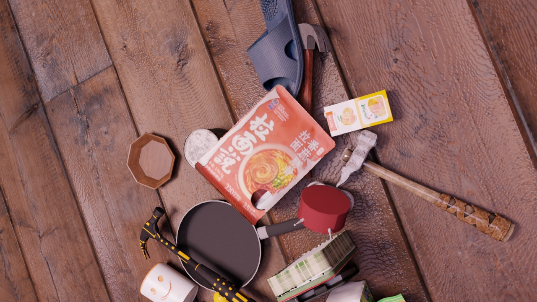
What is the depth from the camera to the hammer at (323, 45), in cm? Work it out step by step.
Edges: (310, 23), (311, 114)
Real size parallel to the image plane ~ 17.7 cm
Size in the image = sqrt((311 - 310)**2 + (114 - 23)**2) = 91 px
Focal length ~ 380 px
Depth = focal length * real size / size in the image = 380 * 17.7 / 91 = 73.9 cm
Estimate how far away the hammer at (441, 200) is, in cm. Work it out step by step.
Edges: (343, 166), (514, 225)
Real size parallel to the image plane ~ 33.1 cm
Size in the image = sqrt((514 - 343)**2 + (225 - 166)**2) = 181 px
Depth = focal length * real size / size in the image = 380 * 33.1 / 181 = 69.5 cm
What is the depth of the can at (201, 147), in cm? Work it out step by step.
Edges: (224, 129), (191, 167)
Real size parallel to the image plane ~ 10.8 cm
Size in the image = sqrt((224 - 191)**2 + (167 - 129)**2) = 50 px
Depth = focal length * real size / size in the image = 380 * 10.8 / 50 = 82.1 cm
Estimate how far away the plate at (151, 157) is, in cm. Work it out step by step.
Edges: (151, 133), (152, 188)
Real size parallel to the image plane ~ 12.9 cm
Size in the image = sqrt((152 - 151)**2 + (188 - 133)**2) = 55 px
Depth = focal length * real size / size in the image = 380 * 12.9 / 55 = 89.1 cm
